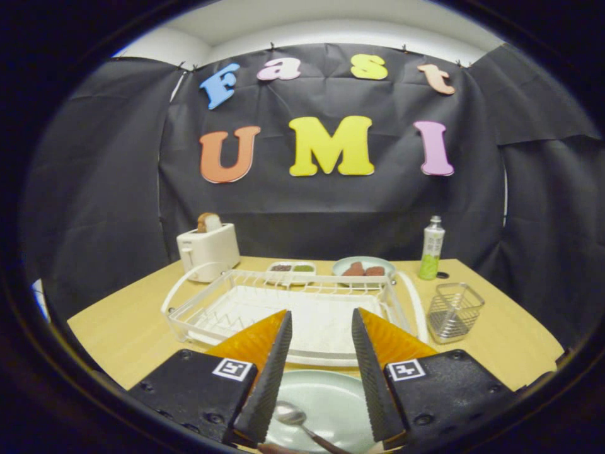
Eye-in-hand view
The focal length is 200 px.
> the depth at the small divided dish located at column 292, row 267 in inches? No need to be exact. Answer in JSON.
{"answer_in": 26}
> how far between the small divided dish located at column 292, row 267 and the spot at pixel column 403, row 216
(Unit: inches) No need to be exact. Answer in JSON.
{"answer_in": 20}
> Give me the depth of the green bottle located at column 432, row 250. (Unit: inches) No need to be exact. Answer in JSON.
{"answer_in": 19}
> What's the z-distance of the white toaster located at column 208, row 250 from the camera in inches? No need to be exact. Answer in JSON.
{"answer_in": 21}
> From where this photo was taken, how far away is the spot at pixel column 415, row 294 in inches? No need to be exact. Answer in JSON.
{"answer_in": 9}
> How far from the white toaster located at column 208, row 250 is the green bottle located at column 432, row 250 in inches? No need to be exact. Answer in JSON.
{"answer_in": 25}
